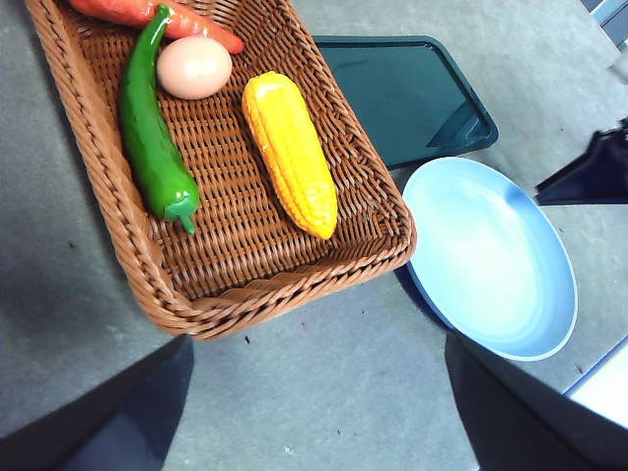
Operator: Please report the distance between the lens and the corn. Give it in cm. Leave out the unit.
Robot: 32.1
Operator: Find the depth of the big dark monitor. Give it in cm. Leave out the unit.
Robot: not in this picture
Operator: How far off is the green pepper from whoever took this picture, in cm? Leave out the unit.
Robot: 29.4
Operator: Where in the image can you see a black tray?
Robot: (402, 93)
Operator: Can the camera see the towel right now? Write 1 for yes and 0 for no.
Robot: 0
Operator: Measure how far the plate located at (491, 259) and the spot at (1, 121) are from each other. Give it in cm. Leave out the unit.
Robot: 41.6
